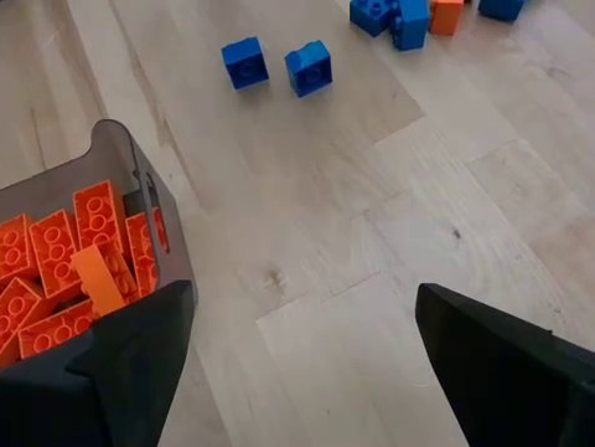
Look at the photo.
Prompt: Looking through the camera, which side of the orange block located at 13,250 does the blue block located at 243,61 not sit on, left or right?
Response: Left.

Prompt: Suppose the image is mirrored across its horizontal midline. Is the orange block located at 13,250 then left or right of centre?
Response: Left.

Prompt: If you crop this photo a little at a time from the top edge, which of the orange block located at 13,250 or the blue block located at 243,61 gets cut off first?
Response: The blue block.

